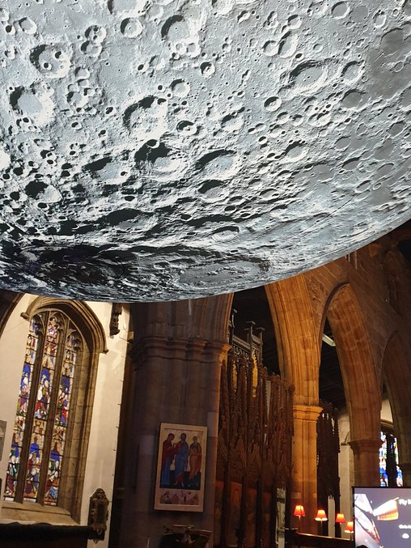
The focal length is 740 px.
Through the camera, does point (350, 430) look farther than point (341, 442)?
No

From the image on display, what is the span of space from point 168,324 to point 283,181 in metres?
7.79

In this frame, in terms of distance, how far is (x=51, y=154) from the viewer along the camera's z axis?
0.58 metres

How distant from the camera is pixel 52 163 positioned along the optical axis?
59cm

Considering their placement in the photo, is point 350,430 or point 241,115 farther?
point 350,430

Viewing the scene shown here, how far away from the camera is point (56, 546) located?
8520mm

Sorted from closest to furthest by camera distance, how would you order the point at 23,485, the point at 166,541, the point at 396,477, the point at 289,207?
the point at 289,207 → the point at 166,541 → the point at 23,485 → the point at 396,477

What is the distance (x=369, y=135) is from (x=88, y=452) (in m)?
11.7

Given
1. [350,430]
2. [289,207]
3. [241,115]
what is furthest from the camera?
[350,430]

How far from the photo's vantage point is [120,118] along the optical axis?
0.54 metres

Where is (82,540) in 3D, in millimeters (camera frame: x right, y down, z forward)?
(-1401, 3034, 8790)

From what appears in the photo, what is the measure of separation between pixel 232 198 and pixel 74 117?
0.16m

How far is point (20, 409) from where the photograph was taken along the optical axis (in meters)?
11.3

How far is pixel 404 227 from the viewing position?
50.9 ft

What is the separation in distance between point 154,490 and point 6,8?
7619 millimetres

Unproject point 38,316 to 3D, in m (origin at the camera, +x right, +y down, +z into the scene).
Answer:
(-2.58, 0.65, 11.69)

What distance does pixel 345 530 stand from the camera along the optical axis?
13.3m

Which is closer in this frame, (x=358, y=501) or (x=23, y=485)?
(x=358, y=501)

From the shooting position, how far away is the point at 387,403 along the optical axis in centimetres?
2138

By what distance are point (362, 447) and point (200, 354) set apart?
7.02 m

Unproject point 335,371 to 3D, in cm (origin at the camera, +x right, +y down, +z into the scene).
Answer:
(344, 256, 1957)

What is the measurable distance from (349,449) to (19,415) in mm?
11032

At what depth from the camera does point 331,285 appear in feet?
43.2
